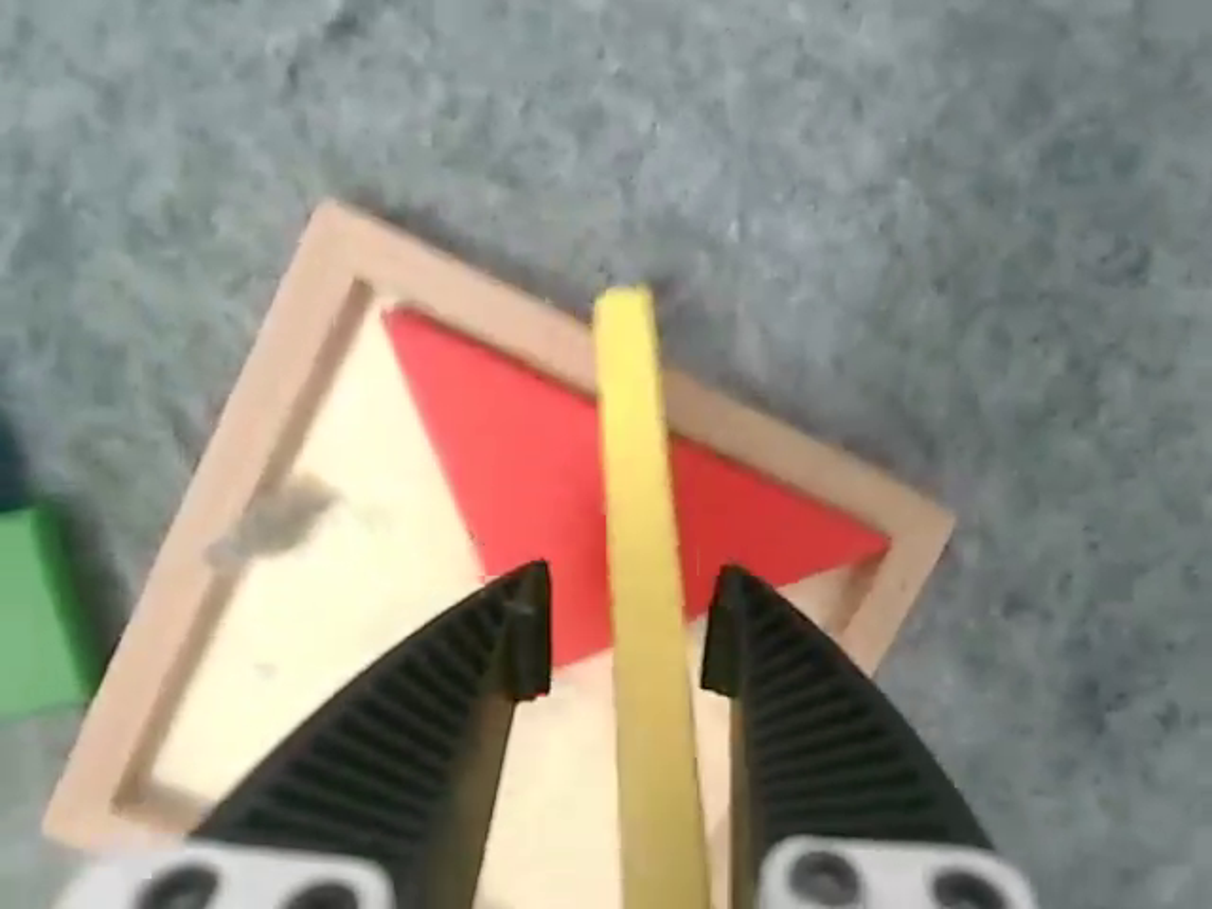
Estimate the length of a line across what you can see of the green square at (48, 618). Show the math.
True size ≈ 3.3 cm
Opposite edges: (48, 514), (48, 707)
Size in pixels = 707 - 514 = 193 px
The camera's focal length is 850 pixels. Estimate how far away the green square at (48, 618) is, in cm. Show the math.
Distance = focal length × true size / size in pixels = 850 × 3.3 / 193 = 14.5 cm
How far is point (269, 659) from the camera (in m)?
0.151
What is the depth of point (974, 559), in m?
0.160
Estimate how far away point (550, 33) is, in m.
0.143
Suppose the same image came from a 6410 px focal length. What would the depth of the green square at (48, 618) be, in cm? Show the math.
Distance = focal length × true size / size in pixels = 6410 × 3.3 / 193 = 109.6 cm
